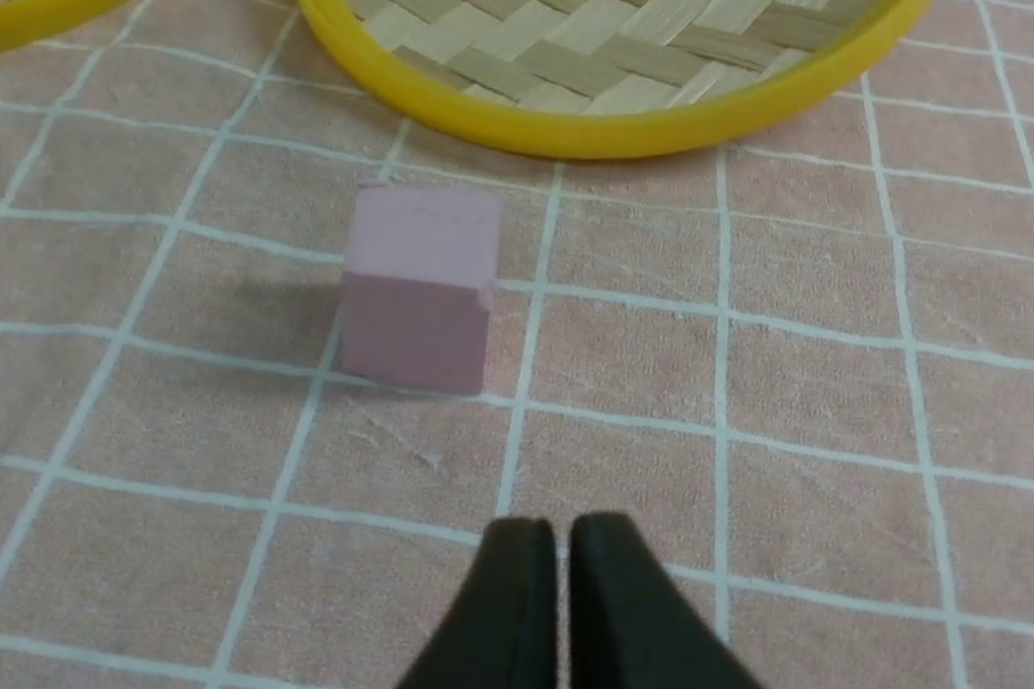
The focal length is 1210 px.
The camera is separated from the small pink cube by 10.9 inches.
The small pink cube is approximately 1.3 inches in width.
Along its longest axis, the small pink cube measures 1.9 inches.
